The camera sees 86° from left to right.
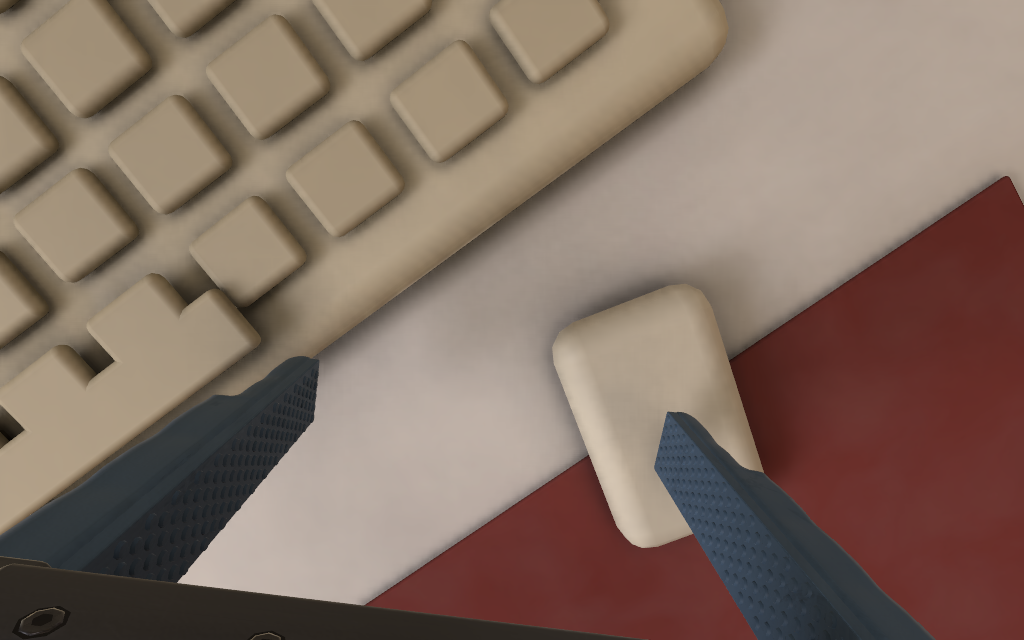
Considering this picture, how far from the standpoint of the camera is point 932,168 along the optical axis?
9.30 inches

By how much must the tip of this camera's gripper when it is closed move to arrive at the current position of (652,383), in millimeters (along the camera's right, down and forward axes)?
(64, -10, 17)

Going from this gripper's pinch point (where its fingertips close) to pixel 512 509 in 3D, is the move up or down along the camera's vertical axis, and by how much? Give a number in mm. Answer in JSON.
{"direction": "down", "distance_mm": 53}

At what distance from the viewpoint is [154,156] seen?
0.191m

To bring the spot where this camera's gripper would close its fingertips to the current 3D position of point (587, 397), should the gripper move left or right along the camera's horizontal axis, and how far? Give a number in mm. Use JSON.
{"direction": "right", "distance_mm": 38}

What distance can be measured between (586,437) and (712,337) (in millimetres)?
66

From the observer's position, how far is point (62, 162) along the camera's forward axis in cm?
19.8

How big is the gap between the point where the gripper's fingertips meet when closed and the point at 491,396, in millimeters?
45

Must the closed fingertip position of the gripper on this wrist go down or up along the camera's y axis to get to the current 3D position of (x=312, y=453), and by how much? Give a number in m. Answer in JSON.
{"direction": "down", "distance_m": 0.026}

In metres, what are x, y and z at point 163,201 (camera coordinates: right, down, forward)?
(-0.123, -0.042, 0.194)

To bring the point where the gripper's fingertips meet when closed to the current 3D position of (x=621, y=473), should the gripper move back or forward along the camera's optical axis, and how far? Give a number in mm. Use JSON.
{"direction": "forward", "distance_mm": 26}

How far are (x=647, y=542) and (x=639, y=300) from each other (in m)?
0.106

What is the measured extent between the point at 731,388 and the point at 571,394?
0.066 m

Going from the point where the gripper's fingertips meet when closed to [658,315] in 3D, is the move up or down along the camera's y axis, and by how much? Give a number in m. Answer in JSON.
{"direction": "up", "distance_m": 0.037}

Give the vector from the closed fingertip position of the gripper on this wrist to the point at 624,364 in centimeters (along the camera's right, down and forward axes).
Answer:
(5.3, -1.8, 1.5)

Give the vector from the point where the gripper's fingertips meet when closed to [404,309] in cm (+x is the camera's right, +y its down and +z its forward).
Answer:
(-4.0, -4.0, 3.6)

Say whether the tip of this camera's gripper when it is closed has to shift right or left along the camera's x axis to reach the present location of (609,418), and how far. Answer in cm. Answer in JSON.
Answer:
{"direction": "right", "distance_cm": 4.7}

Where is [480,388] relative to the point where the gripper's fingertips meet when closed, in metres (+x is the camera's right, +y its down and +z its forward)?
(-0.007, -0.005, 0.044)

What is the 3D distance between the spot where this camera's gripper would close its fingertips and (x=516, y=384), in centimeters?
4.6

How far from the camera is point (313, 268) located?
0.208 metres
